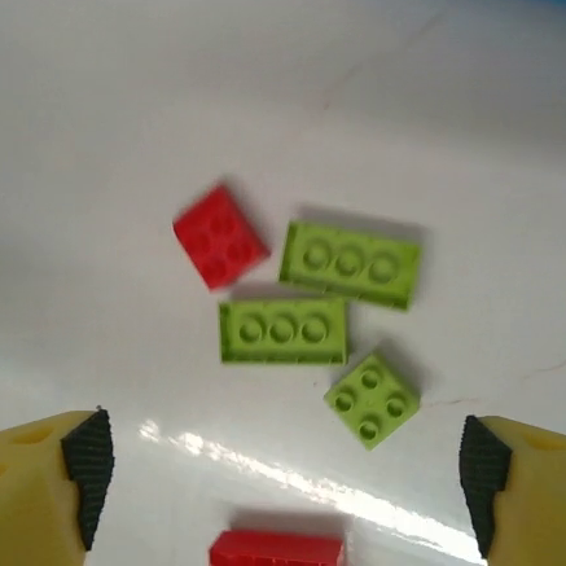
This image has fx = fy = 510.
Operator: If this photo were flipped upside down, would the lime green lego at (x=329, y=260) appear below the small green lego at (x=373, y=400)?
Options: no | yes
Robot: yes
Operator: Trimming the image upward from its lower edge, which of the small green lego at (x=373, y=400) or the lime green lego at (x=329, y=260) is the first to be trimmed off?
Options: the small green lego | the lime green lego
Robot: the small green lego
